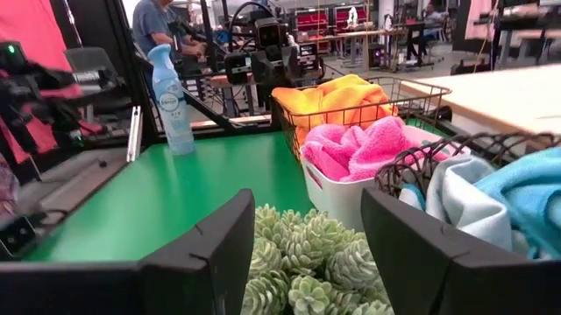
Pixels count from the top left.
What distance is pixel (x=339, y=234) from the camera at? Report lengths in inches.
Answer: 5.8 in
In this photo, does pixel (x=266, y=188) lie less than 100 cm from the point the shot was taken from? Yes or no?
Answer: Yes
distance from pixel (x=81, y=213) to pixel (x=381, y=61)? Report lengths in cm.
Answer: 539.3 cm
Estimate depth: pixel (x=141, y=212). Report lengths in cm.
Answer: 46.2 cm
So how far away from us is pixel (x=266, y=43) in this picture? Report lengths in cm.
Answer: 56.8 cm
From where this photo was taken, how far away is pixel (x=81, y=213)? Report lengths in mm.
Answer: 477 mm
